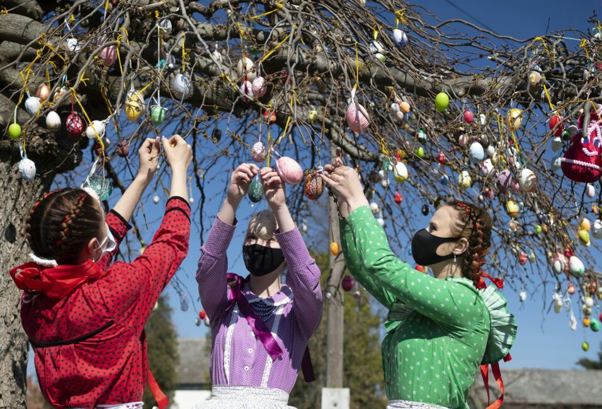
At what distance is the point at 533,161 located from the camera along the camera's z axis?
3.52 metres

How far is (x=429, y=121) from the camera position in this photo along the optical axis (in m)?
2.76

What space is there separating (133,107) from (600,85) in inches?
67.4

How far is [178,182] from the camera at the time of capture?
176 centimetres

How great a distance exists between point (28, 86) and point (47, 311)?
130cm

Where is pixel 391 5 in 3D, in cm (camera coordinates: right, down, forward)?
(44, -95, 283)

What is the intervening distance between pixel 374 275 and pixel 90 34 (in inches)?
67.4

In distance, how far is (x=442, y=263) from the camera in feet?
6.23

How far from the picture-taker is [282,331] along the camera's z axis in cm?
198

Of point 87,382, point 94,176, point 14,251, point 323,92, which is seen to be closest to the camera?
point 87,382

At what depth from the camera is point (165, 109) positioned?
84.0 inches

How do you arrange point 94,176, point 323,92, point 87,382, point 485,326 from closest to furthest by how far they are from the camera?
point 87,382 → point 485,326 → point 94,176 → point 323,92

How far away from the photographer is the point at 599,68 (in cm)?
233

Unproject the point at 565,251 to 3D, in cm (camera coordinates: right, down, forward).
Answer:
(146, 26, 327)

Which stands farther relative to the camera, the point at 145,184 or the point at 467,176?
the point at 467,176

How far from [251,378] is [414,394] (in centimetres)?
52

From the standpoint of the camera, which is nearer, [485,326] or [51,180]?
[485,326]

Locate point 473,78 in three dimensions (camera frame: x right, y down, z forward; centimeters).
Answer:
(81, -59, 279)

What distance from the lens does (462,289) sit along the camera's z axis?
5.64 feet

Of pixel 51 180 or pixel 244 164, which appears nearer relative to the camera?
pixel 244 164

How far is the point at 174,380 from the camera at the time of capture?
1688 cm

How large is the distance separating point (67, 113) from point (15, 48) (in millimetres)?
425

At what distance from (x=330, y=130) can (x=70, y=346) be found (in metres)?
2.32
